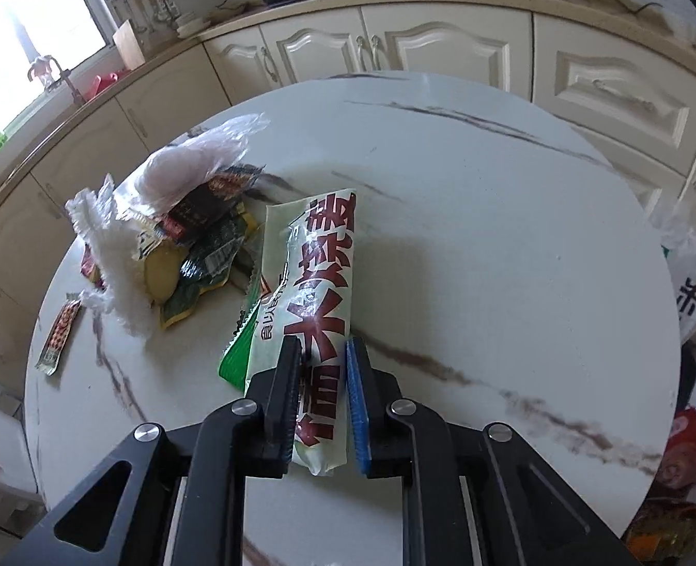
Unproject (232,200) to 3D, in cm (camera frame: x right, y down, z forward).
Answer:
(-8.7, -6.3, 22.5)

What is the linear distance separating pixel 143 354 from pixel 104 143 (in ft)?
3.941

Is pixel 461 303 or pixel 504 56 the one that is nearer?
pixel 461 303

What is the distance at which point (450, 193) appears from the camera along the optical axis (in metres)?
0.202

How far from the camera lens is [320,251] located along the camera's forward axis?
14.0 centimetres

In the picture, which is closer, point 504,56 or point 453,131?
point 453,131

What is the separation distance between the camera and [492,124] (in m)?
0.240

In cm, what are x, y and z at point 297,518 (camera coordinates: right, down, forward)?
(-1.9, 10.4, 11.1)

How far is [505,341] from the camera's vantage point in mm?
139

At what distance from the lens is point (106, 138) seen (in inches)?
34.16

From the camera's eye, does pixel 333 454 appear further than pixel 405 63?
No

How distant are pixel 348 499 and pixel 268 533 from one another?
0.041 m

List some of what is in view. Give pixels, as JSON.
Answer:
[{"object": "white plastic bag", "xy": [690, 268]}]

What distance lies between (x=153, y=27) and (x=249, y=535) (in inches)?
81.90

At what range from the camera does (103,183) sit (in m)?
0.937

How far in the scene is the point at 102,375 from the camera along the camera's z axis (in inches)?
6.79

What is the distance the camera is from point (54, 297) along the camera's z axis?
24.0cm

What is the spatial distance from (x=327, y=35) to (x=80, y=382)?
935mm
